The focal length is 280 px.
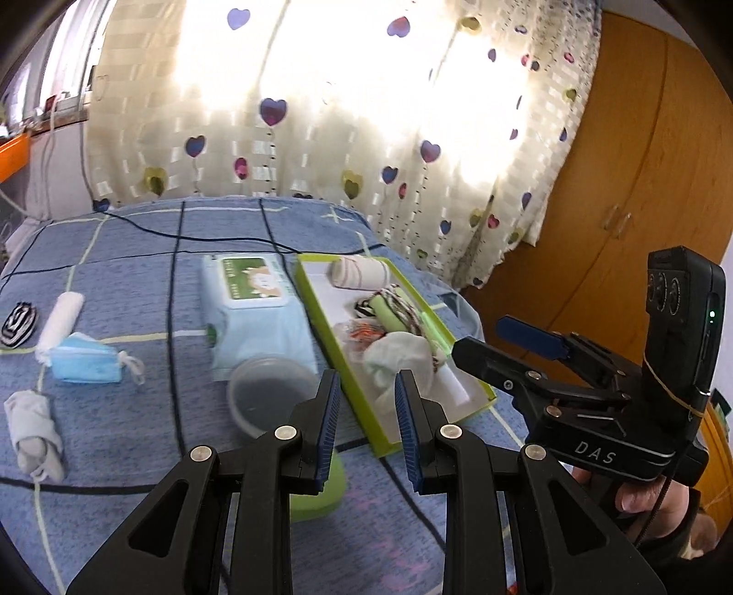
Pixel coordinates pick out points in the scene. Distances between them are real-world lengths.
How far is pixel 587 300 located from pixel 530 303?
0.229 meters

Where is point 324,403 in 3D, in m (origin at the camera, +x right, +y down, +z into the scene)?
(-0.014, 0.034, 0.093)

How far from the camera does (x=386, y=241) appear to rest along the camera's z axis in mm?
837

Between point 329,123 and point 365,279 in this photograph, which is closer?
point 365,279

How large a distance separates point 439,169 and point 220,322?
721 millimetres

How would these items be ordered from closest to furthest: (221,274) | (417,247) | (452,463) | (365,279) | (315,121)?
(452,463), (221,274), (365,279), (315,121), (417,247)

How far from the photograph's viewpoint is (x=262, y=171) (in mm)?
544

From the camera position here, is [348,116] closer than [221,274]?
No

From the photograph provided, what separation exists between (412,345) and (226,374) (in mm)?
174

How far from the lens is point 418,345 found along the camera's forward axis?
0.274 m

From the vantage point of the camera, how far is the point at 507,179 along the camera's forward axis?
77.5 cm

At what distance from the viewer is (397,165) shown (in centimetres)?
61.3

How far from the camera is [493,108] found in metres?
0.599

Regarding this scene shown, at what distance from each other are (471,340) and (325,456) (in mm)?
100

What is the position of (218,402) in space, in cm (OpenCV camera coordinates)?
(-12.8, 8.4, 21.5)

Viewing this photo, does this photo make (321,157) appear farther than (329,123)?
Yes

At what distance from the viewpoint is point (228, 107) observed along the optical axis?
1.286 ft

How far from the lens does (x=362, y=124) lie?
21.69 inches

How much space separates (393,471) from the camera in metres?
0.220

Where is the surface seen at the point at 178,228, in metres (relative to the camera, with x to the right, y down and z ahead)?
(-0.318, -0.135, 0.393)

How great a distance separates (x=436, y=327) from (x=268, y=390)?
0.812 feet

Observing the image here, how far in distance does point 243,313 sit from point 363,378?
5.15 inches

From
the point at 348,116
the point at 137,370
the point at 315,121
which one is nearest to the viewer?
the point at 137,370
